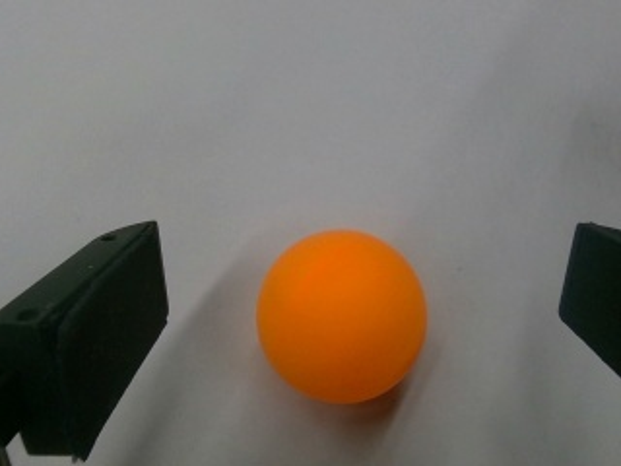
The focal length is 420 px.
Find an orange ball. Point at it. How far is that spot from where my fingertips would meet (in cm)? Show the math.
Where the fingertips would meet: at (356, 257), depth: about 11.2 cm
Orange ball: at (342, 307), depth: about 8.6 cm
Ahead = object depth - fingertip depth = 8.6 - 11.2 = -2.6 cm
Right of the fingertips: about -0.5 cm
Down from the fingertips: about 0.9 cm
Total distance = sqrt(ahead^2 + right^2 + down^2) = sqrt((-2.6)^2 + (-0.5)^2 + 0.9^2) = 2.8 cm
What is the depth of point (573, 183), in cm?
16.0
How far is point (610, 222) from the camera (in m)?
0.152
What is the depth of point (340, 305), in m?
0.086
